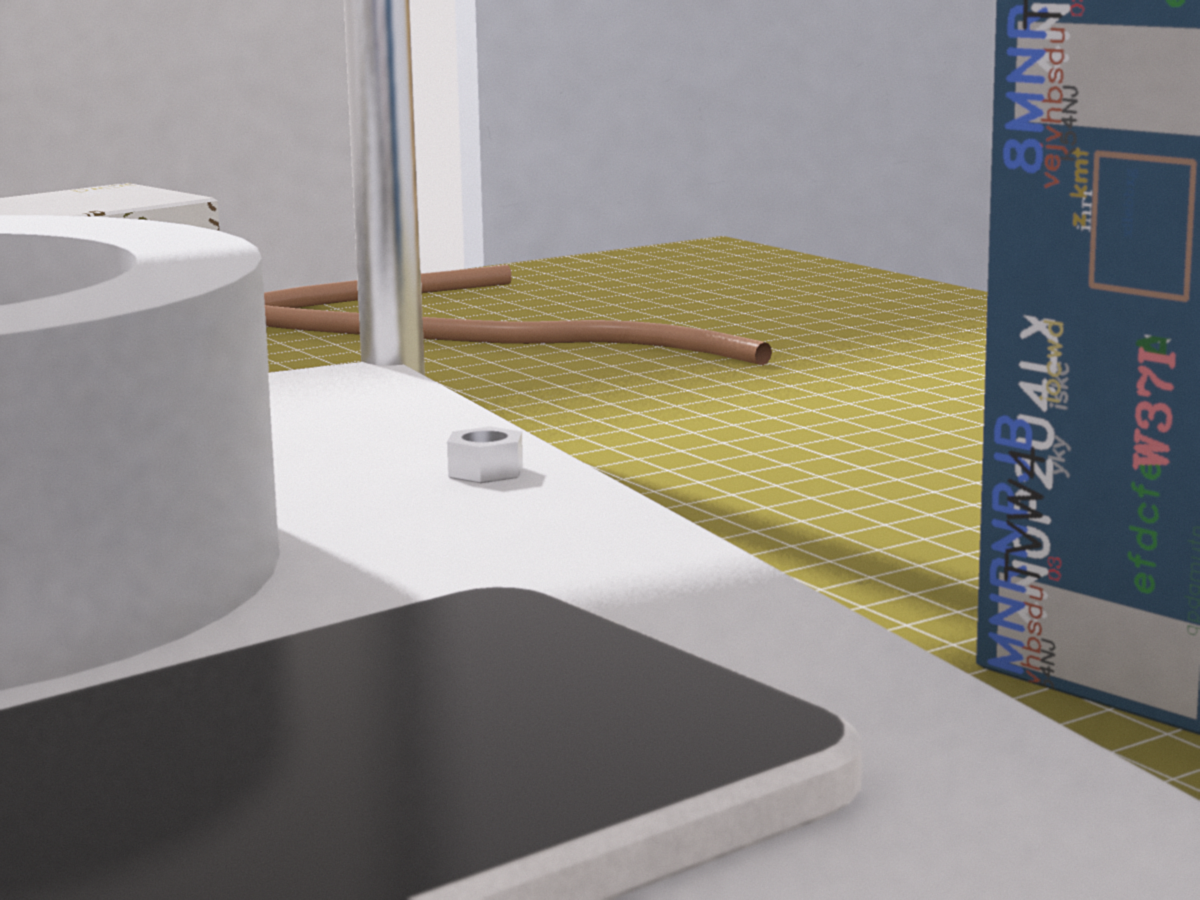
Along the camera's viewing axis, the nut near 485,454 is 373 mm out.
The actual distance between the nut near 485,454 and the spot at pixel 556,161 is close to 1246 mm.
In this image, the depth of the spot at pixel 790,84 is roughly 1706 mm.
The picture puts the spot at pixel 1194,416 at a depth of 285 mm.
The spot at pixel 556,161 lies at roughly 1600 mm from the camera.
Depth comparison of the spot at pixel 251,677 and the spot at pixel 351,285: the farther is the spot at pixel 351,285.
